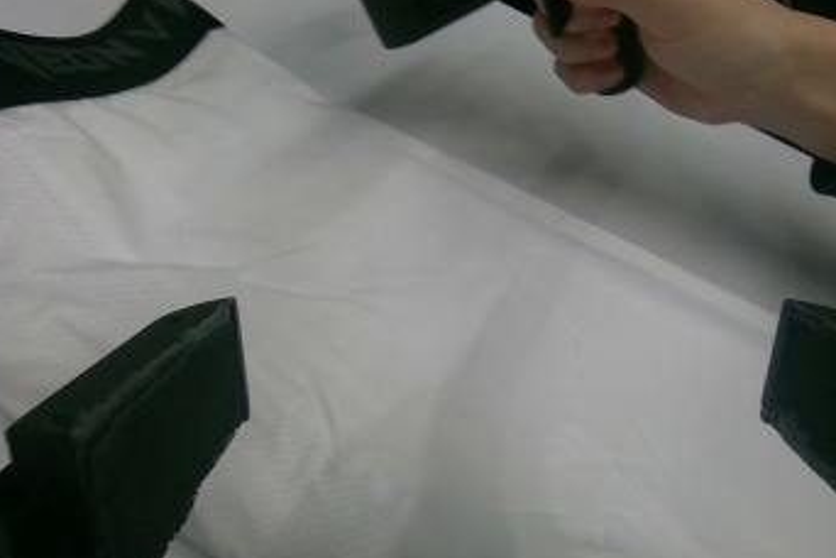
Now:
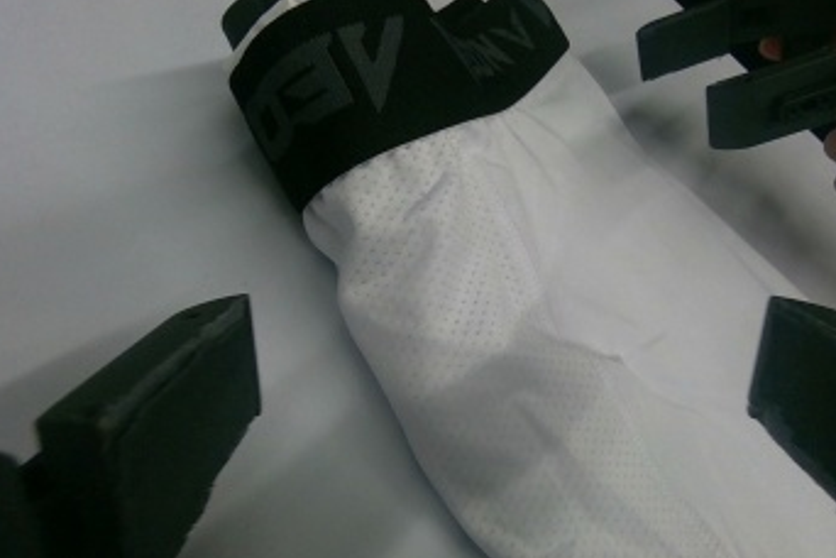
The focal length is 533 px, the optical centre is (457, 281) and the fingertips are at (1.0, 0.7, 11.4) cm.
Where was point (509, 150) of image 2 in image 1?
[99, 125]
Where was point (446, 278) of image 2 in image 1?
out of view
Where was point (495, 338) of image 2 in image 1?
[33, 272]
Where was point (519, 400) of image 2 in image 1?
[56, 314]
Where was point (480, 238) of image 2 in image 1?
[21, 198]
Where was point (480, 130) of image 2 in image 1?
[34, 114]
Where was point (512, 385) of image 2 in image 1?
[46, 304]
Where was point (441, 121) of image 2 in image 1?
out of view
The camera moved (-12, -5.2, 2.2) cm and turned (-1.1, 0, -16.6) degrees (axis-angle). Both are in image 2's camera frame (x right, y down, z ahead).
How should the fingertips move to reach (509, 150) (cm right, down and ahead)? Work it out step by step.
In image 1: (99, 125)
Lens distortion: small
Without the rotation = (99, 125) rotated by (1.1, 0, 16.6) degrees = (158, 17)
Disparity in x = 158 - 509 = -351 px
Pixels from centre = 158 - 457 = -299 px
Depth = (focal length × move right - pixels from centre × move ahead) / disparity = (533 × (-12) - (-299) × 2.2) / (-351) = (-6396 - (-657.8)) / (-351) = -5738.2 / (-351) = 16.3 cm
Right of the camera = (x - centre x) × depth / focal length = (509 - 457) × 16.3 / 533 = 1.6 cm
Down from the camera = (y - centre y) × depth / focal length = (150 - 281) × 16.3 / 533 = -4.0 cm
Offset = (right, down, depth) - fingertips = (1.6, -4.0, 16.3) - (1.0, 0.7, 11.4) = (0.6, -4.7, 4.9) cm
Would the fingertips close on that exact spot? no
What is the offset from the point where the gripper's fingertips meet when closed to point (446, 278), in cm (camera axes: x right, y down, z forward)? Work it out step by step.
In image 1: out of view, so can't triangulate
Depth ≈ 11.8 cm
Right of the camera = (x - centre x) × depth / focal length = (446 - 457) × 11.8 / 533 = -0.2 cm
Down from the camera = (y - centre y) × depth / focal length = (278 - 281) × 11.8 / 533 = -0.1 cm
Offset = (right, down, depth) - fingertips = (-0.2, -0.1, 11.8) - (1.0, 0.7, 11.4) = (-1.2, -0.8, 0.4) cm
Would the fingertips close on that exact spot? maybe
